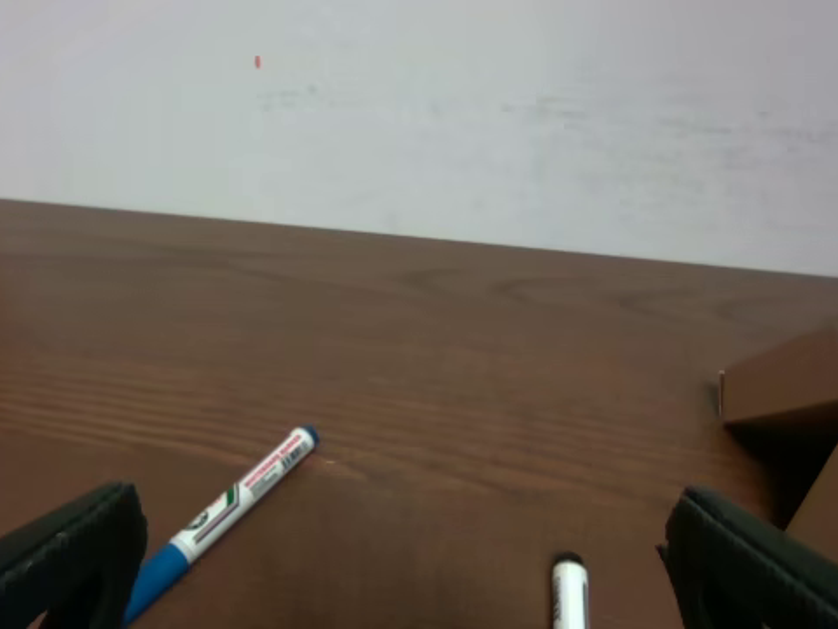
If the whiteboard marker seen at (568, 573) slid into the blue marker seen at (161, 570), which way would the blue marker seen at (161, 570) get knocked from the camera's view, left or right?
Left.
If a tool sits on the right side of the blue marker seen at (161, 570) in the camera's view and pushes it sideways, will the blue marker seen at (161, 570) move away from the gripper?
Yes.
